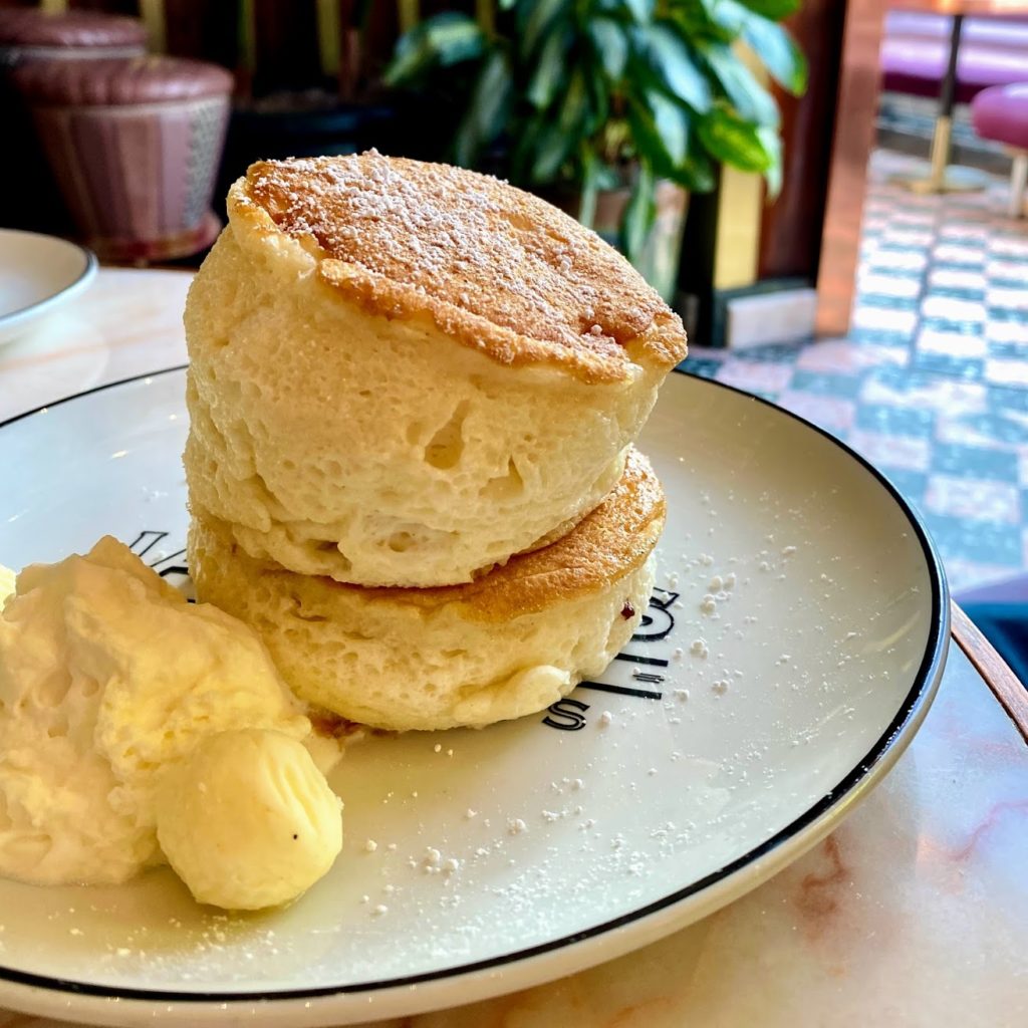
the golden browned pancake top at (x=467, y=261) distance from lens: 33 cm
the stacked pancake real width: 10 cm
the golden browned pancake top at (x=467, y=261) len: 9 cm
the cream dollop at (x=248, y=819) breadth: 3 cm
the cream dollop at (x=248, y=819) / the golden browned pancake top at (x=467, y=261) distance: 11 cm
